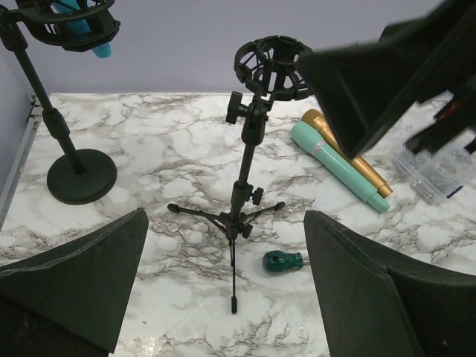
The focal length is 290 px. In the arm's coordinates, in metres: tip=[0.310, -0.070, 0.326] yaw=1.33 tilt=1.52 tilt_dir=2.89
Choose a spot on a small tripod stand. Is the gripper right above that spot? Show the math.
Small tripod stand: pixel (233, 223)
Spot straight below the gripper: (208, 330)
Offset right in the image ≈ 0.026 m
Offset up in the image ≈ 0.125 m
Image right, in the arm's axes = (cos(yaw), sin(yaw)) = (cos(1.33), sin(1.33)) = (0.238, 0.971)
Image up, in the arm's axes = (-sin(yaw), cos(yaw)) = (-0.971, 0.238)
Move = offset right * image right + offset up * image up = 0.026 * (0.238, 0.971) + 0.125 * (-0.971, 0.238) = (-0.115, 0.055) m
New position = tip + move = (0.310, -0.070) + (-0.115, 0.055) = (0.195, -0.015) m
Distance to move = sqrt((-0.115)^2 + 0.055^2) = 0.127 m
Lined up (within 0.02 m)? 0.127 >= 0.02, so no
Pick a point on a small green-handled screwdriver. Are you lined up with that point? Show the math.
Small green-handled screwdriver: pixel (277, 260)
Spot straight below the gripper: (208, 330)
Offset right in the image ≈ 0.094 m
Offset up in the image ≈ 0.089 m
Image right, in the arm's axes = (cos(yaw), sin(yaw)) = (cos(1.33), sin(1.33)) = (0.238, 0.971)
Image up, in the arm's axes = (-sin(yaw), cos(yaw)) = (-0.971, 0.238)
Move = offset right * image right + offset up * image up = 0.094 * (0.238, 0.971) + 0.089 * (-0.971, 0.238) = (-0.064, 0.112) m
New position = tip + move = (0.310, -0.070) + (-0.064, 0.112) = (0.246, 0.042) m
Distance to move = sqrt((-0.064)^2 + 0.112^2) = 0.129 m
Lined up (within 0.02 m)? 0.129 >= 0.02, so no
